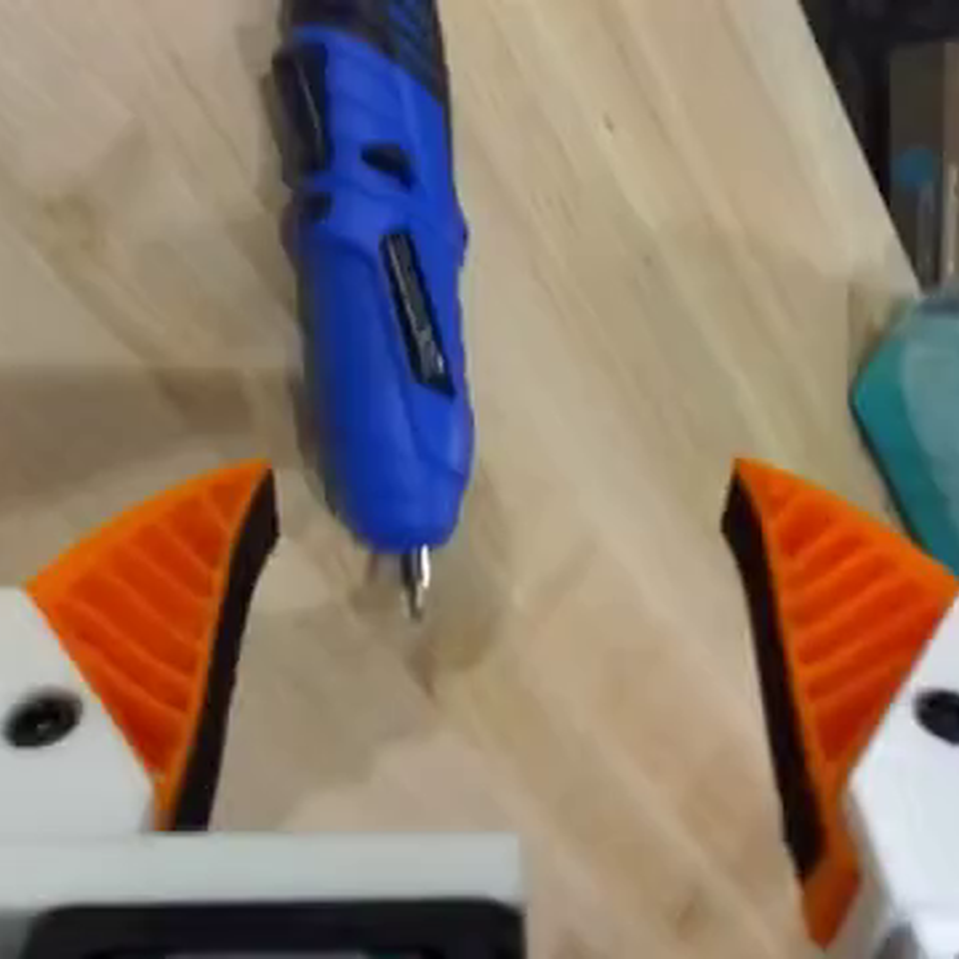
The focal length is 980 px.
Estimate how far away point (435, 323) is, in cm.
18.6
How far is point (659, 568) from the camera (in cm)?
26.4
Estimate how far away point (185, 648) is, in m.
0.13
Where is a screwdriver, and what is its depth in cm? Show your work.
Pixel: (376, 235)
Opposite edges: (303, 313), (457, 300)
Span in the image = √((457 − 303)² + (313 − 300)²) = 155 px
Physical span ≈ 2.9 cm
Depth = focal length × physical span ÷ span in the image = 980 × 2.9 ÷ 155 = 18.3 cm
